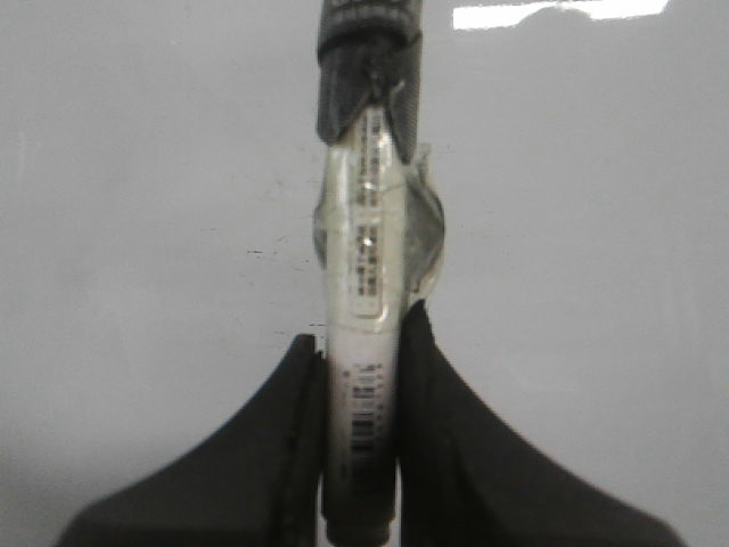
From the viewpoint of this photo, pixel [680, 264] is 27.8cm away.
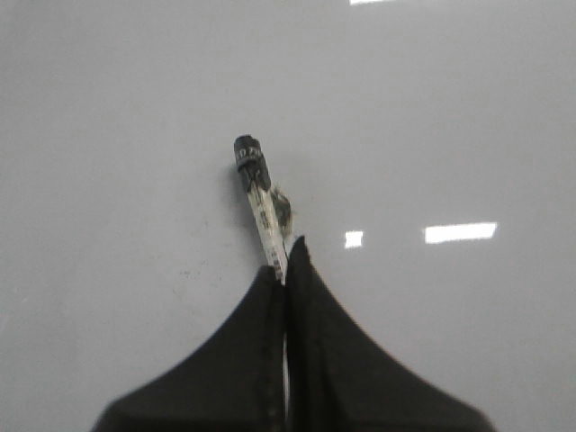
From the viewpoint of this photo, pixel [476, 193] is 33.7cm away.
